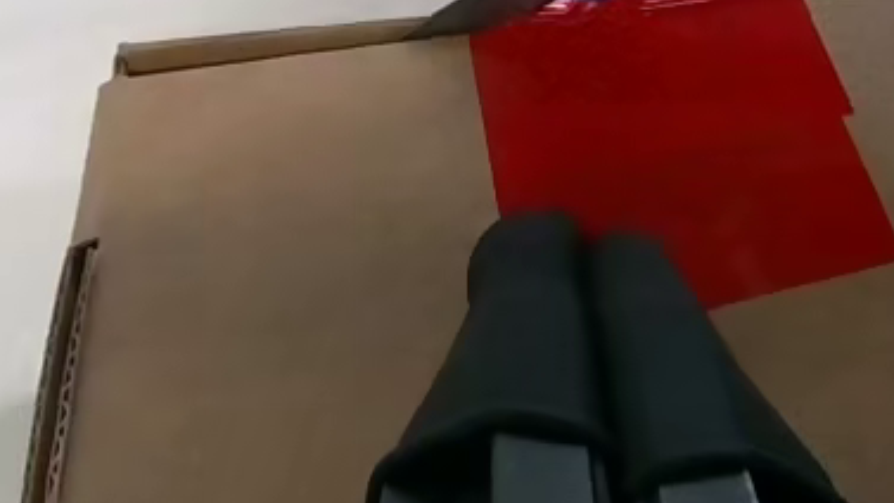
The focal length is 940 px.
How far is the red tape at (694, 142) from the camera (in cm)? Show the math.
Physical size ~ 4.9 cm
Edge pixels: (496, 192), (850, 103)
Size in pixels = sqrt((850 - 496)**2 + (192 - 103)**2) = 365 px
Depth = focal length * physical size / size in pixels = 940 * 4.9 / 365 = 12.6 cm
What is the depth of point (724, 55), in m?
0.130
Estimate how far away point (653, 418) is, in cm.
6.6
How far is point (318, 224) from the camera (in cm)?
11.7
